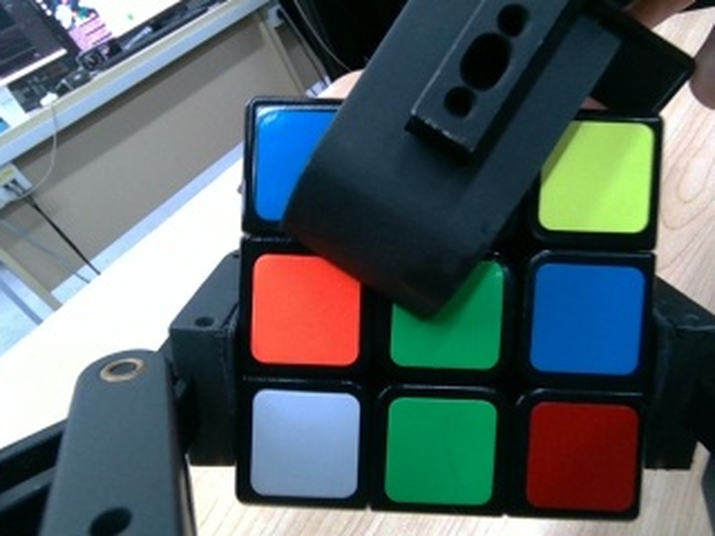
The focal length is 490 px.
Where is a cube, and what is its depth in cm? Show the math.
Location: (445, 445)
Endpoints: (387, 451), (494, 451)
Size in pixels = 494 - 387 = 107 px
True size ≈ 1.6 cm
Depth = focal length * true size / size in pixels = 490 * 1.6 / 107 = 7.3 cm
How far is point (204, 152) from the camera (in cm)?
168.1
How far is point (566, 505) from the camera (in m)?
0.074
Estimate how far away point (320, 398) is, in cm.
7.5
